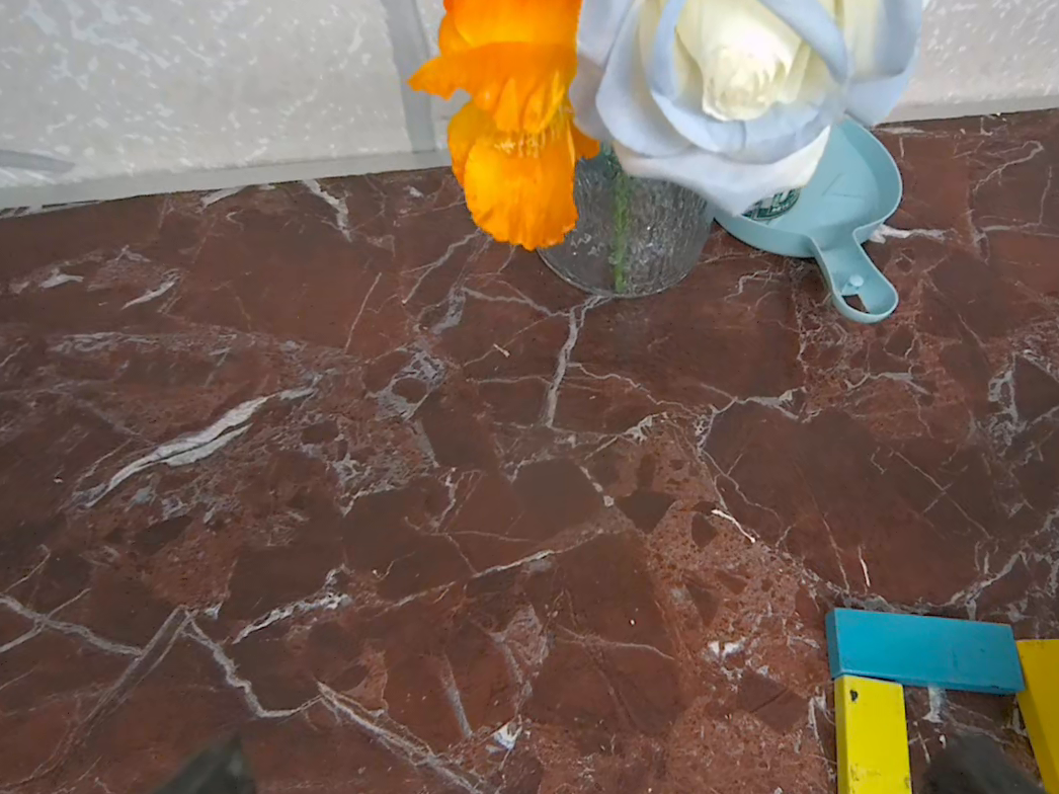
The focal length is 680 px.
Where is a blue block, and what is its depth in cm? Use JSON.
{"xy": [911, 650], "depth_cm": 33.2}
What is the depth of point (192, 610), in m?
0.334
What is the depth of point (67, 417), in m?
0.381
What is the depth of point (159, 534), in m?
0.352
